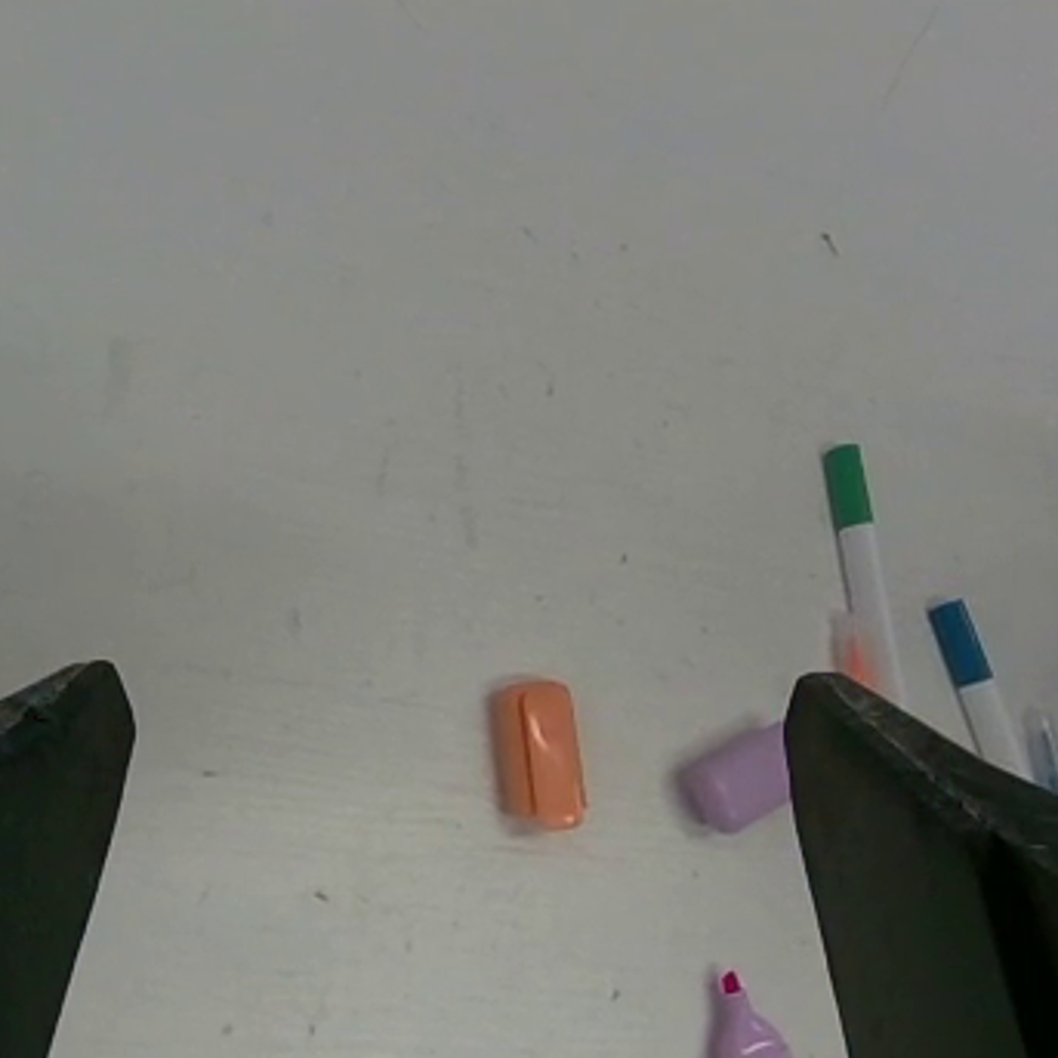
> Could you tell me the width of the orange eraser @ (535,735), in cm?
That'd be about 2.4 cm.
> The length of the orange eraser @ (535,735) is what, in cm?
4.3 cm.
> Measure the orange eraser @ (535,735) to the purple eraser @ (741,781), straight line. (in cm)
Somewhere around 6.9 cm.
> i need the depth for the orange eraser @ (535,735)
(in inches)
The camera is 14.3 in from the orange eraser @ (535,735).
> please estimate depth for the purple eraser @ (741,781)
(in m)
It's about 0.378 m away.
